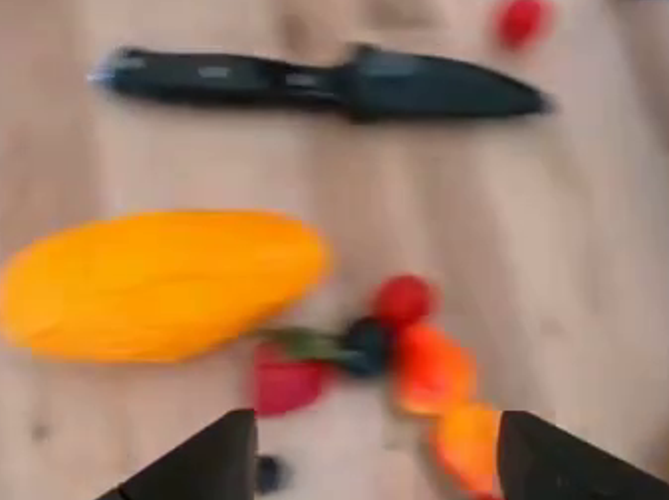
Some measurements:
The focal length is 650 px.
Question: Euclidean distance, fingertips → the dark ball @ <364, 362>? Report lengths in cm. Leave out the unit.
Answer: 14.4

Question: What is the up/down distance the TCP must travel in the tool frame to align with the small dark berry @ <270, 469>? Report lengths in cm.
Answer: down by 8.2

Question: How much more must the gripper move forward for its fingers to be level with the small dark berry @ <270, 469>? Report lengths in cm. Leave out the unit.
Answer: 11.6

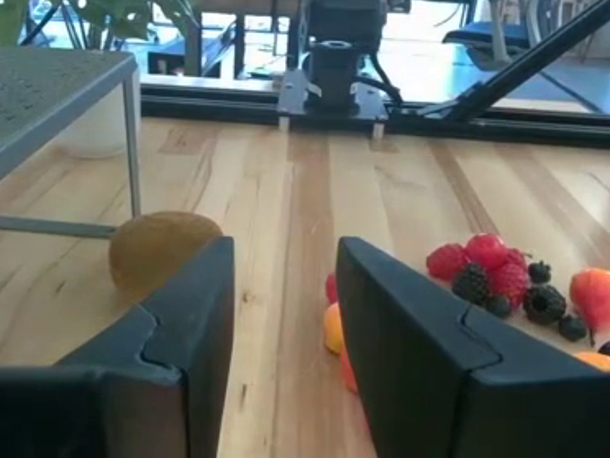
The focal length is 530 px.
Question: Euclidean distance, fingertips → the knobbly blackberry @ <543, 301>? Report lengths in cm. Leave out the unit.
Answer: 27.9

Question: How much more must the gripper move forward for its fingers to be level with the red strawberry @ <484, 247>? Report lengths in cm. Leave out the unit.
Answer: 21.3

